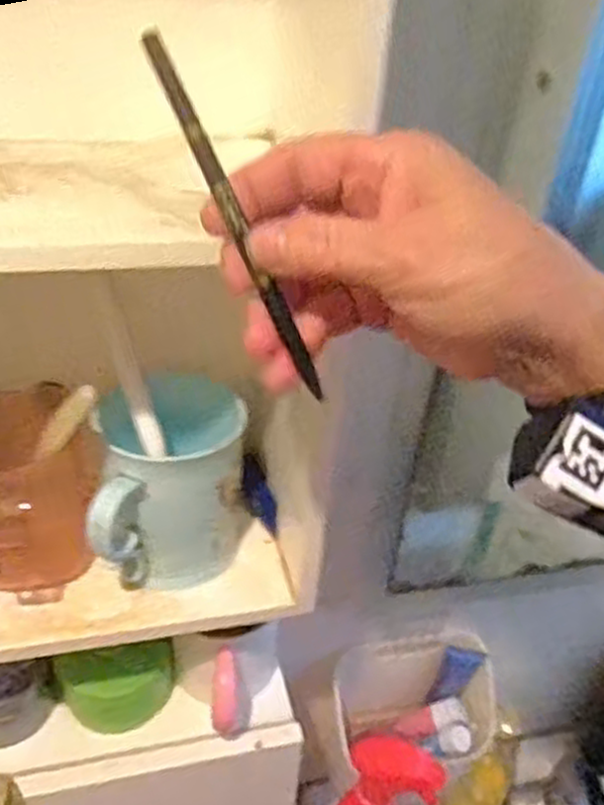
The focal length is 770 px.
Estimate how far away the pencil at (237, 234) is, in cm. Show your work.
Opposite edges: (145, 30), (320, 402)
Real span across the line of sight ~ 14.2 cm
Apparent span = sqrt((320 - 145)**2 + (402 - 30)**2) = 411 px
Depth = focal length * real span / apparent span = 770 * 14.2 / 411 = 26.6 cm
